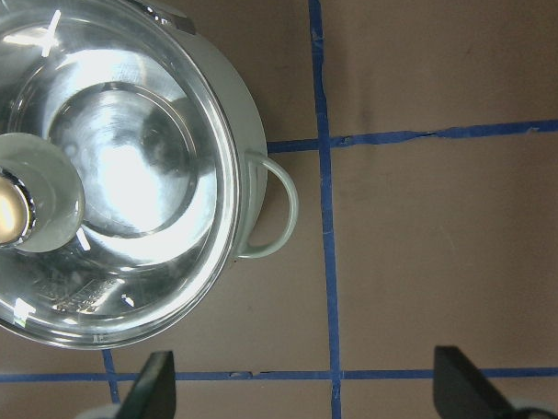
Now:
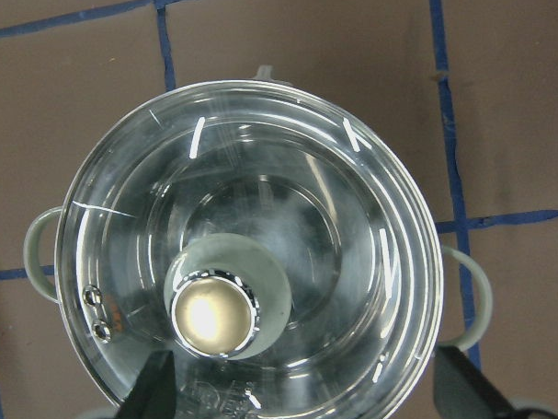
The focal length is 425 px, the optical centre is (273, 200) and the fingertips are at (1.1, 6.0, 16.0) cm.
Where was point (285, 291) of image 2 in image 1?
[76, 195]
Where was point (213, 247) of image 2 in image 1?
[10, 144]
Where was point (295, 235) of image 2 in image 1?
[150, 147]
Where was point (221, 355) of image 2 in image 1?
[6, 246]
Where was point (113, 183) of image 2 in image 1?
out of view
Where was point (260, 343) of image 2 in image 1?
[45, 241]
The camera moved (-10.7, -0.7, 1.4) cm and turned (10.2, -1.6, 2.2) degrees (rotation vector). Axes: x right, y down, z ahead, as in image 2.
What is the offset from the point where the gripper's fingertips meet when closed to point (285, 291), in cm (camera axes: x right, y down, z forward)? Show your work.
Match in image 1: (76, 195)
Lens distortion: small
Without the rotation = (76, 195) rotated by (-10.2, 1.6, -2.2) degrees = (89, 278)
Shift in x = 89 − 285 = -196 px
Pixels from centre = 89 − 273 = -184 px
Depth = (focal length × move right − pixels from centre × move ahead) ÷ shift = (425 × (-10.7) − (-184) × 1.4) ÷ (-196) = (-4547.5 − (-257.6)) ÷ (-196) = -4289.9 ÷ (-196) = 21.9 cm
Right of the camera = (x − centre x) × depth ÷ focal length = (285 − 273) × 21.9 ÷ 425 = 0.6 cm
Down from the camera = (y − centre y) × depth ÷ focal length = (291 − 200) × 21.9 ÷ 425 = 4.7 cm
Offset = (right, down, depth) − fingertips = (0.6, 4.7, 21.9) − (1.1, 6.0, 16.0) = (-0.5, -1.3, 5.9) cm
Would the fingertips close on that exact spot? no
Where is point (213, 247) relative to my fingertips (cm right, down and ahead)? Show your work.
Match in image 1: (10, 144)
Lens distortion: small
Without the rotation = (10, 144) rotated by (-10.2, 1.6, -2.2) degrees = (27, 230)
Shift in x = 27 − 213 = -186 px
Pixels from centre = 27 − 273 = -246 px
Depth = (focal length × move right − pixels from centre × move ahead) ÷ shift = (425 × (-10.7) − (-246) × 1.4) ÷ (-186) = (-4547.5 − (-344.4)) ÷ (-186) = -4203.1 ÷ (-186) = 22.6 cm
Right of the camera = (x − centre x) × depth ÷ focal length = (213 − 273) × 22.6 ÷ 425 = -3.2 cm
Down from the camera = (y − centre y) × depth ÷ focal length = (247 − 200) × 22.6 ÷ 425 = 2.5 cm
Offset = (right, down, depth) − fingertips = (-3.2, 2.5, 22.6) − (1.1, 6.0, 16.0) = (-4.3, -3.5, 6.6) cm
Would the fingertips close on that exact spot? no
